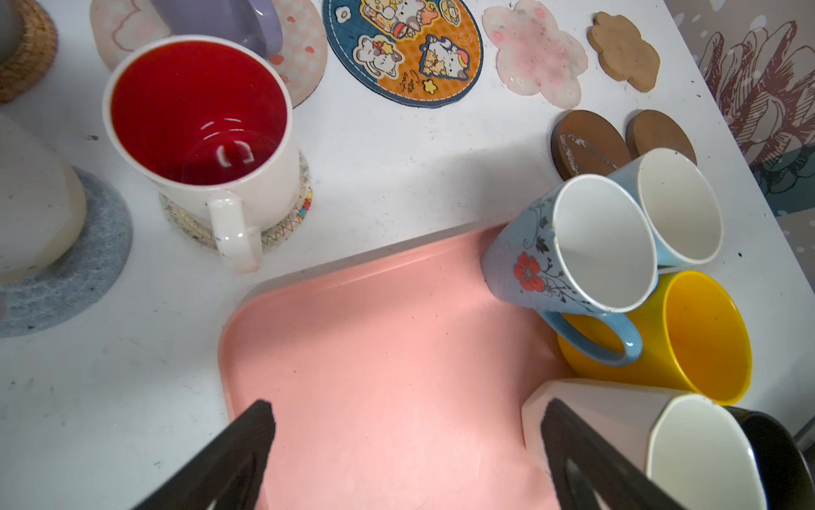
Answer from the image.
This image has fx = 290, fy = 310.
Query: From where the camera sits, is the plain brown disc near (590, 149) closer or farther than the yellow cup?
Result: farther
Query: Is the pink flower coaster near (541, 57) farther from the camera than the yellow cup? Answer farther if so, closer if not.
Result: farther
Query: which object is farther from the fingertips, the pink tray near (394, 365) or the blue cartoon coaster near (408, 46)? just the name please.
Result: blue cartoon coaster
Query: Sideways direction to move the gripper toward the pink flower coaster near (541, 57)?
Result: right
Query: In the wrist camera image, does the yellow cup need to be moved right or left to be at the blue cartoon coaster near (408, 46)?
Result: left
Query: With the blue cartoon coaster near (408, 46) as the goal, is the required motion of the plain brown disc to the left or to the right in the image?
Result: left
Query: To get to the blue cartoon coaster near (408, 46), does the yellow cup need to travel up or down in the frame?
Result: up
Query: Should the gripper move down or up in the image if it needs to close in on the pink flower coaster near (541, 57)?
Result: up
